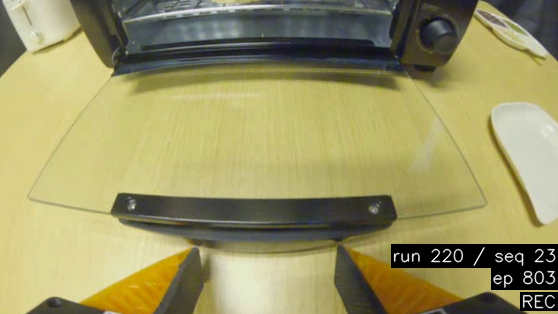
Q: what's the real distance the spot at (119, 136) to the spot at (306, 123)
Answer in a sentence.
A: My estimate is 6.3 in.
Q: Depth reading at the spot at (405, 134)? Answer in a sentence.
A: It's roughly 8.4 in from the lens.
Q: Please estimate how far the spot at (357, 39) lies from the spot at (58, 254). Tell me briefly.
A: Looks like 12.8 in.
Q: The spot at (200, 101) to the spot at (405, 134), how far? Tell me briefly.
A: Around 7.0 in.
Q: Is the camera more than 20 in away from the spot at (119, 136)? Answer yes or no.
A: no
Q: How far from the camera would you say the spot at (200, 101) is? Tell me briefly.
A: Somewhere near 9.2 in.
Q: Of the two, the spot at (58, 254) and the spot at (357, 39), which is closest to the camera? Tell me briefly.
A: The spot at (58, 254), it seems.
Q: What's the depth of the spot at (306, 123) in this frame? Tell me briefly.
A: Somewhere near 8.6 in.
